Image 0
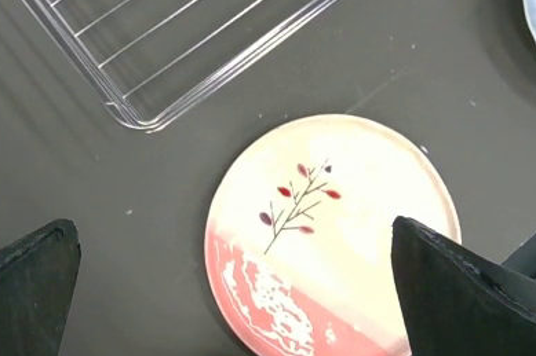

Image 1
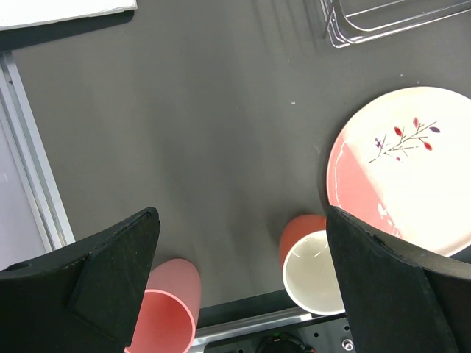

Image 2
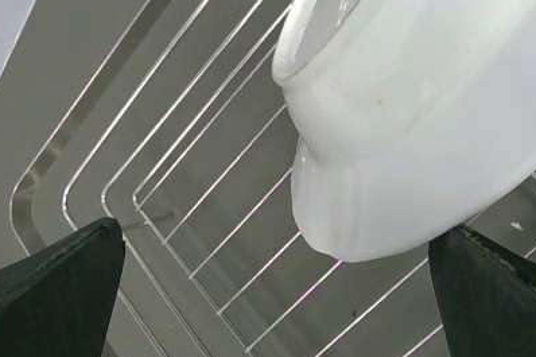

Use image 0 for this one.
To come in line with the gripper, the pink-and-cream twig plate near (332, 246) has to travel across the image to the left.
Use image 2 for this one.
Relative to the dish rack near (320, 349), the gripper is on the left.
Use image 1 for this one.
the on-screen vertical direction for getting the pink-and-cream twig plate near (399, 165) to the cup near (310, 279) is down
